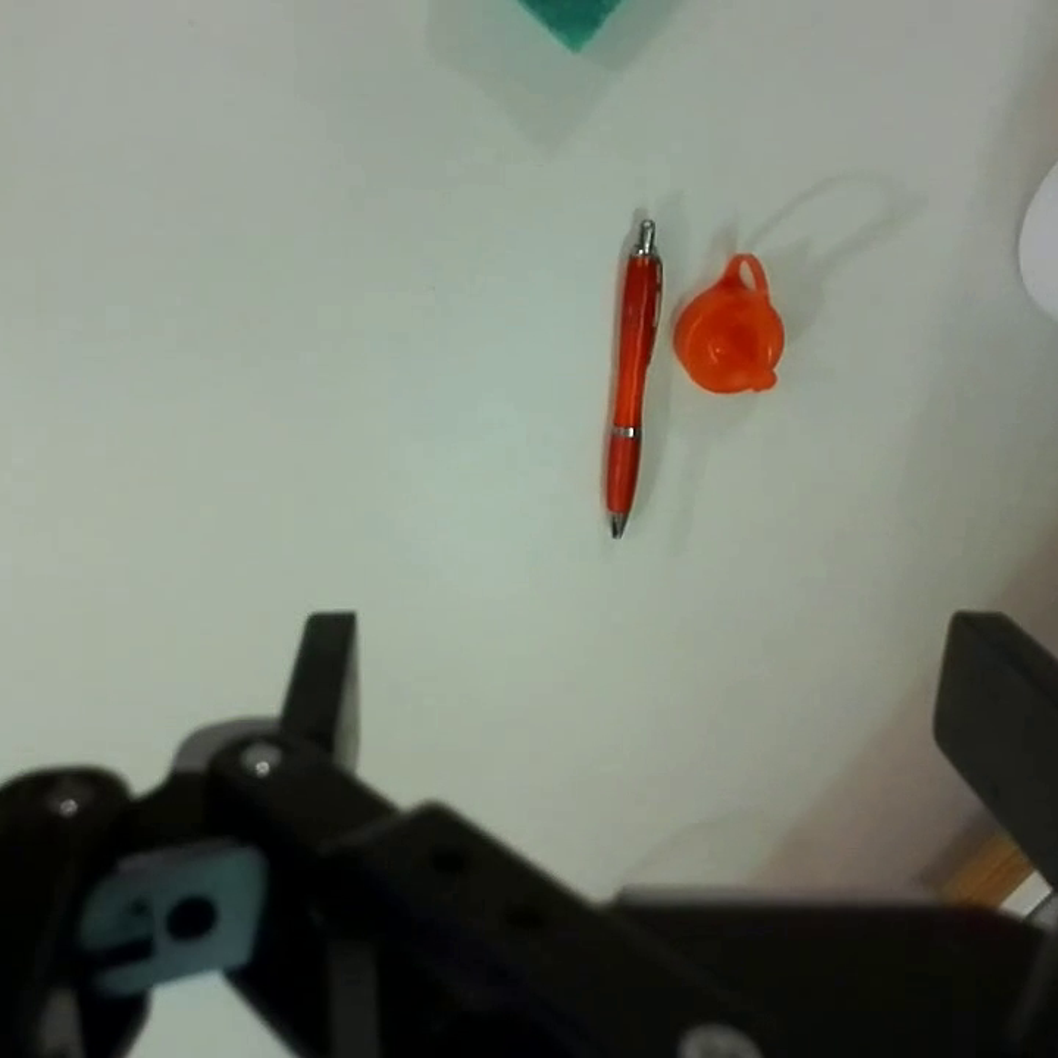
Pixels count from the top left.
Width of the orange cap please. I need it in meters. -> I'd put it at 0.042 m.
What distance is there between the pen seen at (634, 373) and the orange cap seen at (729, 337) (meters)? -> Estimated: 0.039 m.
